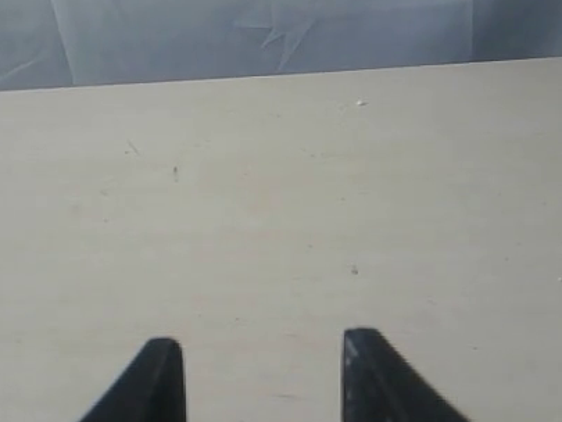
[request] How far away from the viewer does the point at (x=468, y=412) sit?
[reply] I'd say 31.9 cm.
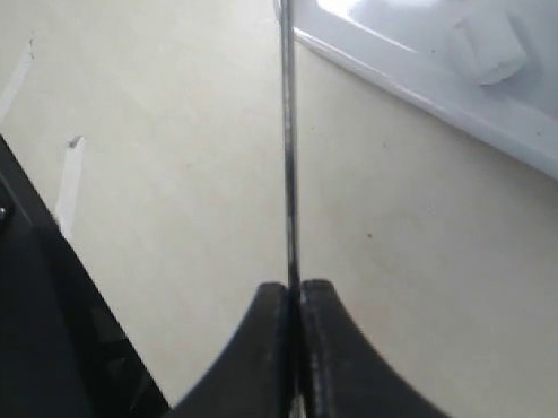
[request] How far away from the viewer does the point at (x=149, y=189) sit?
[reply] I'd say 31.9 cm.
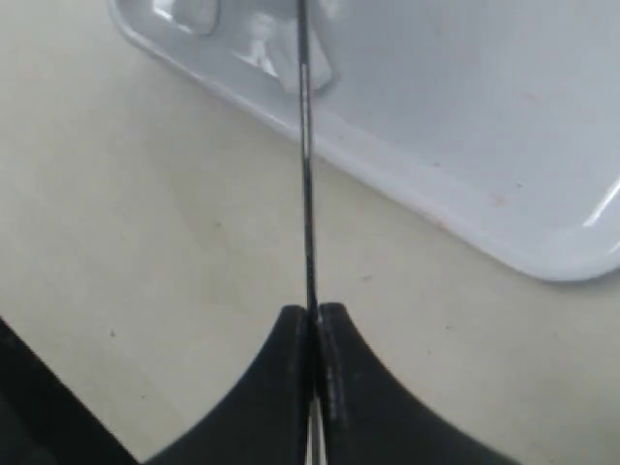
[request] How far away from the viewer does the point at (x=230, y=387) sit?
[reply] I'd say 23.8 cm.
